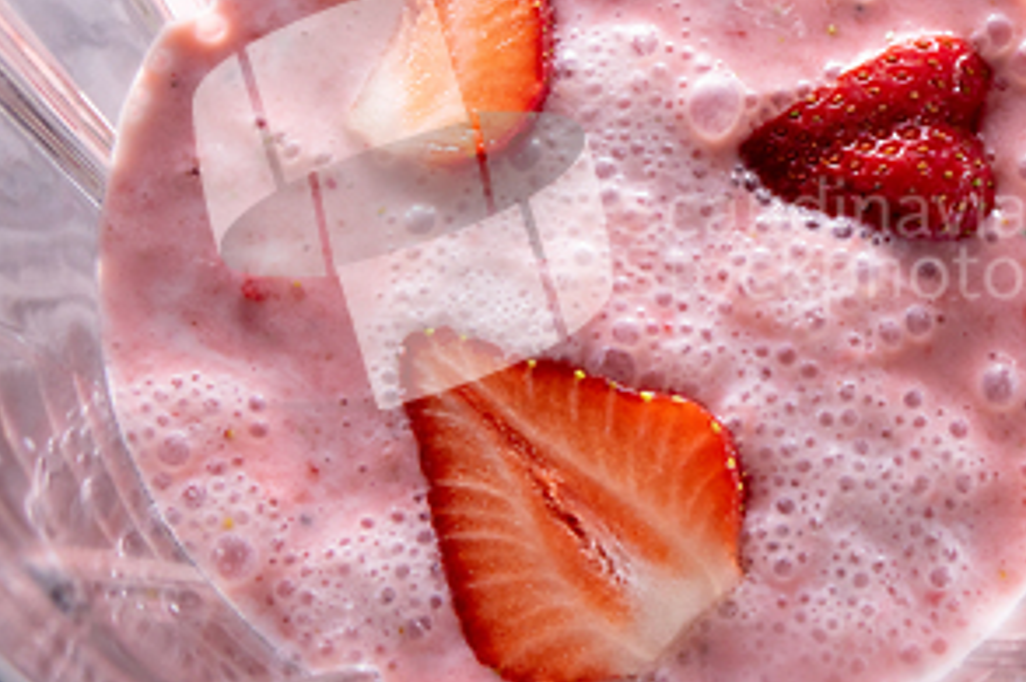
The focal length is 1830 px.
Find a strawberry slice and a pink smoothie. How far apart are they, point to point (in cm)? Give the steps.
Strawberry slice: at (569, 512), depth ≈ 17.2 cm
Pink smoothie: at (705, 274), depth ≈ 17.9 cm
Offset in the image plane ≈ 2.6 cm
Depth offset = 17.9 − 17.2 = 0.7 cm
Straight-line distance = √(offset in the image plane² + depth offset²) = √(2.6² + 0.7²) = 2.7 cm
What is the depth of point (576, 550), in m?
0.172
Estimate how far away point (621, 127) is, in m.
0.182
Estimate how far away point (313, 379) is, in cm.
17.8
